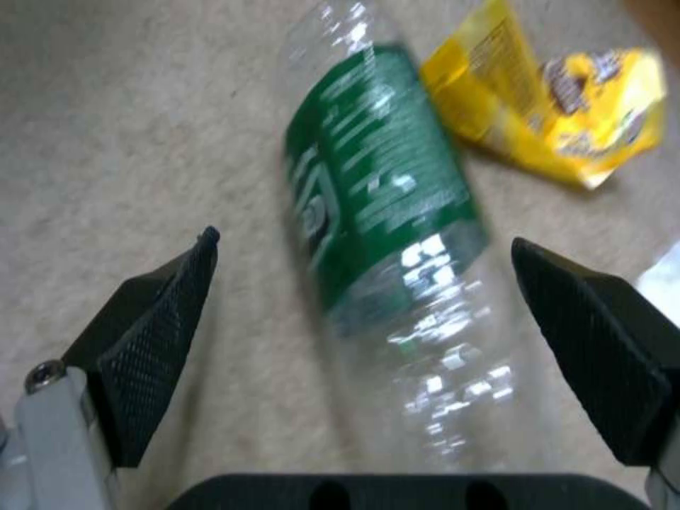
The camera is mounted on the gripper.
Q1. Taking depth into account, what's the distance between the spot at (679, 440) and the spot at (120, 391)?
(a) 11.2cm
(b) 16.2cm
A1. (a)

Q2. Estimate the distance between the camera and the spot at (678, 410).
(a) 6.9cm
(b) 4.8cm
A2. (a)

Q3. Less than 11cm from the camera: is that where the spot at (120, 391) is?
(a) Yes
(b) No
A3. (a)

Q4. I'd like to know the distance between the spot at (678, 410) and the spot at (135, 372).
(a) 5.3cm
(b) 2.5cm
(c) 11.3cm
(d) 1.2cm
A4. (c)

